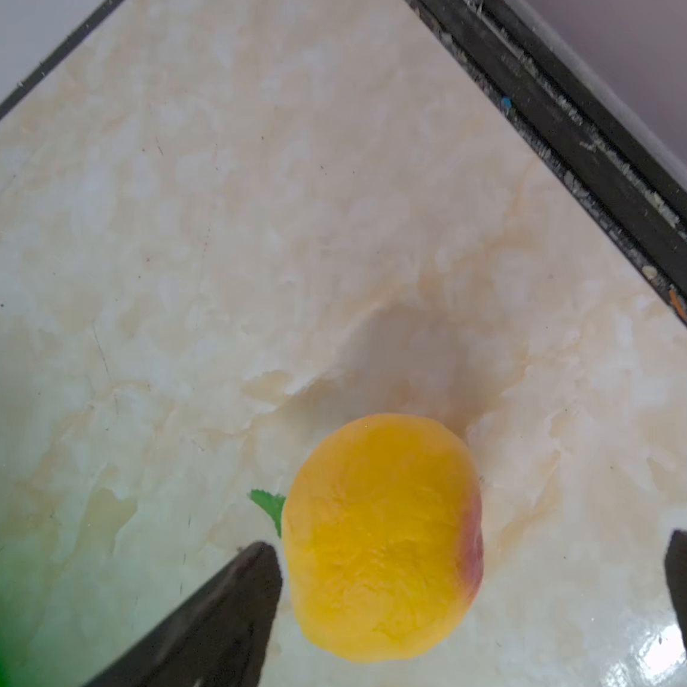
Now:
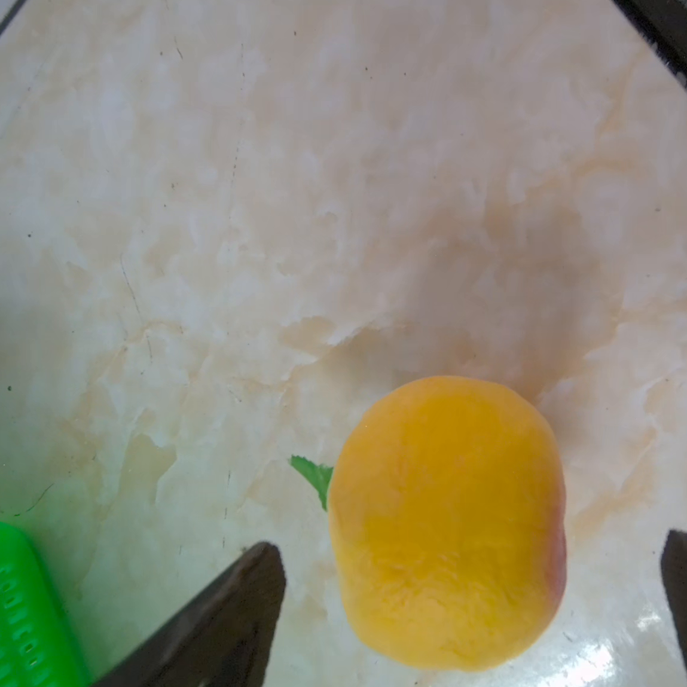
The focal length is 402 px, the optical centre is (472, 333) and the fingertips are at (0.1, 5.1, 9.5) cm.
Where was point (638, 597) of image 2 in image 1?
[555, 600]
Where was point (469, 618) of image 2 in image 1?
[394, 601]
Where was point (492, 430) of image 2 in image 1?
[417, 451]
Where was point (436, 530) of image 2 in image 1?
[371, 530]
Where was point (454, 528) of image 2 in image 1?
[382, 528]
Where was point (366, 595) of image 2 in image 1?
[313, 591]
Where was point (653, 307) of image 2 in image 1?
[551, 351]
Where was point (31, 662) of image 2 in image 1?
out of view
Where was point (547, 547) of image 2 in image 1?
[459, 542]
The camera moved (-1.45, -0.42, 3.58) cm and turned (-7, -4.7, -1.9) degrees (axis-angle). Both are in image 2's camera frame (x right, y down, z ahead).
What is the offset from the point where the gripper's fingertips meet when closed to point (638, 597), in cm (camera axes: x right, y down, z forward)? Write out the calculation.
In image 1: (555, 600)
Lens distortion: small
Corrected for the turn = (555, 600) rotated by (7, 4.7, 1.9) degrees = (575, 541)
Parallax in x = 575 - 638 = -63 px
Pixels from centre = 575 - 472 = 103 px
Depth = (focal length × move right - pixels from centre × move ahead) / parallax = (402 × (-1.45) - 103 × 3.58) / (-63) = (-582.9 - 368.74) / (-63) = -951.64 / (-63) = 15.1 cm
Right of the camera ≈ 6.3 cm
Down from the camera ≈ 9.3 cm
Offset = (right, down, depth) - fingertips = (6.3, 9.3, 15.1) - (0.1, 5.1, 9.5) = (6.2, 4.2, 5.6) cm
If I closed now, would that point be between the fingertips? no
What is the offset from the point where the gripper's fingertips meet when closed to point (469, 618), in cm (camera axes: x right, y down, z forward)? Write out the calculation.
In image 1: (394, 601)
Lens distortion: small
Corrected for the turn = (394, 601) rotated by (7, 4.7, 1.9) degrees = (425, 530)
Parallax in y = 530 - 618 = -88 px
Pixels from centre = 530 - 333 = 197 px
Depth = (focal length × move down - pixels from centre × move ahead) / parallax = (402 × (-0.42) - 197 × 3.58) / (-88) = (-168.84 - 705.26) / (-88) = -874.1 / (-88) = 9.9 cm
Right of the camera ≈ -0.1 cm
Down from the camera ≈ 6.6 cm
Offset = (right, down, depth) - fingertips = (-0.1, 6.6, 9.9) - (0.1, 5.1, 9.5) = (-0.2, 1.5, 0.4) cm
If I closed now, would that point be between the fingertips? maybe
